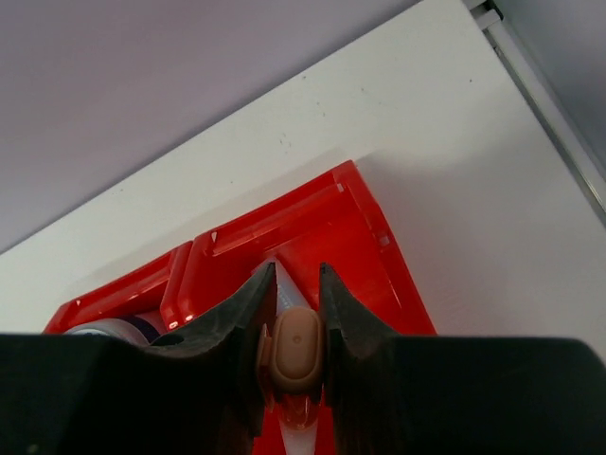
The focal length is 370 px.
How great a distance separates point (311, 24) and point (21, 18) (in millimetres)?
153

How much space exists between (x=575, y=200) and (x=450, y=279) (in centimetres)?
9.3

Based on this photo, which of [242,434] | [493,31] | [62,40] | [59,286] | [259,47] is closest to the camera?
[242,434]

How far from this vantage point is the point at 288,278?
257 millimetres

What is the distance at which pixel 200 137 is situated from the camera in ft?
0.950

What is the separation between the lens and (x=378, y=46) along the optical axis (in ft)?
0.875

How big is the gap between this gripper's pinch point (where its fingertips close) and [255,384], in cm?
5.4

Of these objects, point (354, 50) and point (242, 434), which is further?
point (354, 50)

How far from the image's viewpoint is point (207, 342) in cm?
7.2

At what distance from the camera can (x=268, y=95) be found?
11.04 inches

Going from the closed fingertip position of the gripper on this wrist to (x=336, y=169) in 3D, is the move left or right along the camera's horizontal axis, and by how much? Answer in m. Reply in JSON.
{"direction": "right", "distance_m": 0.022}

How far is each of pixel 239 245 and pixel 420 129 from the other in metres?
0.147

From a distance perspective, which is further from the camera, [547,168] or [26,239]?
[26,239]

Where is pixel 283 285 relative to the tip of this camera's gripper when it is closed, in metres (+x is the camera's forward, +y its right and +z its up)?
(0.105, -0.013, -0.023)

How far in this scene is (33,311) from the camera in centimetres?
31.0

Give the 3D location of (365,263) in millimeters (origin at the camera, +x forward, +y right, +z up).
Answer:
(252, 37, -26)

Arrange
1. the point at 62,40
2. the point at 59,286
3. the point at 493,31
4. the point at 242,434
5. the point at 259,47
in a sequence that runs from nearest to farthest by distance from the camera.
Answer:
the point at 242,434, the point at 62,40, the point at 259,47, the point at 493,31, the point at 59,286

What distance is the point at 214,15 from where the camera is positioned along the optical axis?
194 mm

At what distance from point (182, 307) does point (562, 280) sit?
0.761 feet

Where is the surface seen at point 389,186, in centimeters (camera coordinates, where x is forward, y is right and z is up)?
(25.9, 5.5, 2.7)

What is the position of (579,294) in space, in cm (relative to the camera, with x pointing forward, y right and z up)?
(23.1, 16.9, -4.4)

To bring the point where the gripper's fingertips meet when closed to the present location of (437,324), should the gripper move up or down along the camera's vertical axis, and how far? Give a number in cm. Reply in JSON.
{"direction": "down", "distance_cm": 4.7}

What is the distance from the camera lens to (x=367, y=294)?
25.0 cm

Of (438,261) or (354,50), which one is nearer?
(438,261)

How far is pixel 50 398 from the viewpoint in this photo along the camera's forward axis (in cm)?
3.1

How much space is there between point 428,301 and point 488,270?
44 millimetres

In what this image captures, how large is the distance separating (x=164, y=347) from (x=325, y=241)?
0.643 feet
